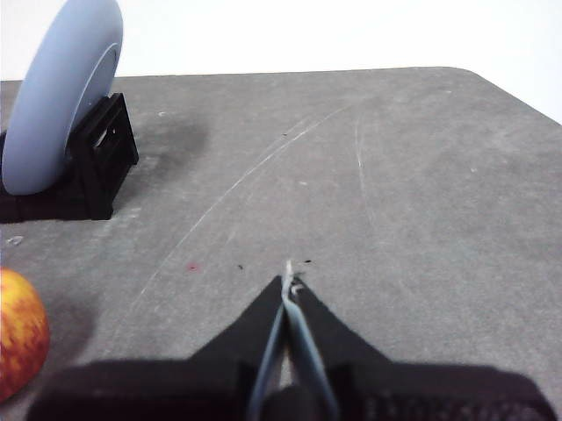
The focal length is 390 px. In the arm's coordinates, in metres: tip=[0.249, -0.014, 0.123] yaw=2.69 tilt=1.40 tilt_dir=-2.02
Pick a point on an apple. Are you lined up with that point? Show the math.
Apple: at (18, 329)
Going straight down, the gripper lands: below the picture
Gap right in the picture ≈ -0.136 m
Gap up in the picture ≈ 0.041 m
Picture right, in the arm's axes = (cos(yaw), sin(yaw)) = (cos(2.69), sin(2.69)) = (-0.900, 0.436)
Picture up, in the arm's axes = (-sin(yaw), cos(yaw)) = (-0.436, -0.900)
Move = gap right × picture right + gap up × picture up = -0.136 × (-0.900, 0.436) + 0.041 × (-0.436, -0.900) = (0.105, -0.096) m
New position = tip + move = (0.249, -0.014) + (0.105, -0.096) = (0.354, -0.110) m
Distance to move = √(0.105² + (-0.096)²) = 0.142 m
Lined up (within 0.02 m)? 0.142 ≥ 0.02, so no
